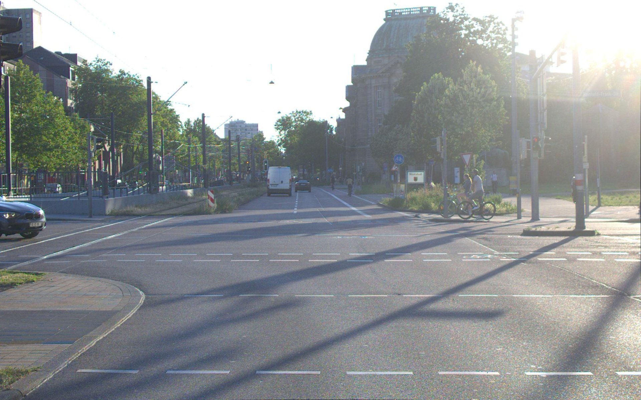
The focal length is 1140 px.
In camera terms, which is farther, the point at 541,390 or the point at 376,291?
the point at 376,291

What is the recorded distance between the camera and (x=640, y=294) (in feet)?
50.2

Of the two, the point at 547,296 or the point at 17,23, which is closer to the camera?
the point at 17,23

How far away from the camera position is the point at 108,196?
47.9 metres

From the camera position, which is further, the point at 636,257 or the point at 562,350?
the point at 636,257

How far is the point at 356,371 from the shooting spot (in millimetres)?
9061

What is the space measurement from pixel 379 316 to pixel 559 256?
32.9ft

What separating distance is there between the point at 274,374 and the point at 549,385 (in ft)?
7.00

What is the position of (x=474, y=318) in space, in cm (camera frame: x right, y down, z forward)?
(174, 135, 1267)

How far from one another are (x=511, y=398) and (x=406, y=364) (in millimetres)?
1589

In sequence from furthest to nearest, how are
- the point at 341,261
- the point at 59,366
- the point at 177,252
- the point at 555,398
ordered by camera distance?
the point at 177,252, the point at 341,261, the point at 59,366, the point at 555,398

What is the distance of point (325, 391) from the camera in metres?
8.30

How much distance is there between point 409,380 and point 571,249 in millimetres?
16086

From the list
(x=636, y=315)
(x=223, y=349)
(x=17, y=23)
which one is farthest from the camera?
(x=636, y=315)

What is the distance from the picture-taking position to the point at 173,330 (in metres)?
11.7

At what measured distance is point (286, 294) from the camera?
1505 cm

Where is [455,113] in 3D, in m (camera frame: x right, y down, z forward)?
(7.02, -4.19, 58.61)

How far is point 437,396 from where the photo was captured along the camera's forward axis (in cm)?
812

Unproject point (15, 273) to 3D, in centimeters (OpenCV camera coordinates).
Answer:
(-498, 127, 1881)

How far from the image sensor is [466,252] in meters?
23.5

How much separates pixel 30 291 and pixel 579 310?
7189mm

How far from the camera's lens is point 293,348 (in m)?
10.3

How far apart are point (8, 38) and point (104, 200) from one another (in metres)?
36.7
